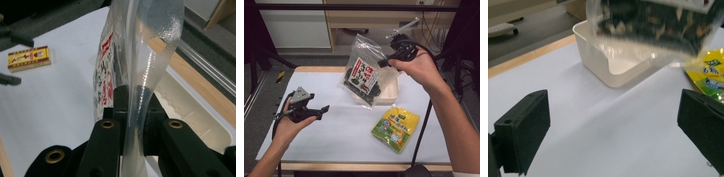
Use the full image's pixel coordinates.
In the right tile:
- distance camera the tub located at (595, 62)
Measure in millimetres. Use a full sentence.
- From the viewpoint of this photo, the tub located at (595, 62) is 316 mm away.
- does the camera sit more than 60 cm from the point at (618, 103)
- No
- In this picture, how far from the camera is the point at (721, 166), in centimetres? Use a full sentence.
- The distance from the camera to the point at (721, 166) is 6.5 cm.
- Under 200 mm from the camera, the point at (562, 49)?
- No
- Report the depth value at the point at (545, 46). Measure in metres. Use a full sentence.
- The camera sees the point at (545, 46) at a depth of 0.480 m.
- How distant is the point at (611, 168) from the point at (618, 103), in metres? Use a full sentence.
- Going straight from the point at (618, 103) to the point at (611, 168) covers 0.119 m.
